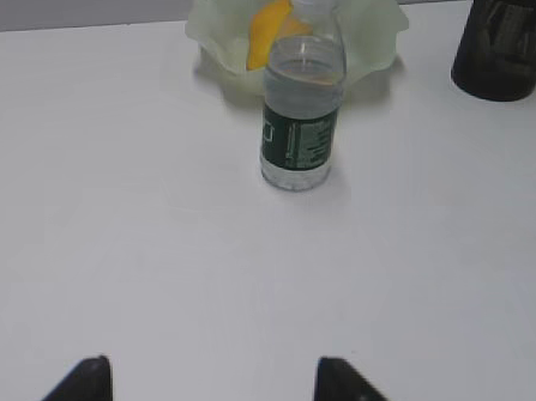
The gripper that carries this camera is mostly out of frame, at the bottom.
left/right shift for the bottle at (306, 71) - Right: 7cm.
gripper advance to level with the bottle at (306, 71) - 33cm.
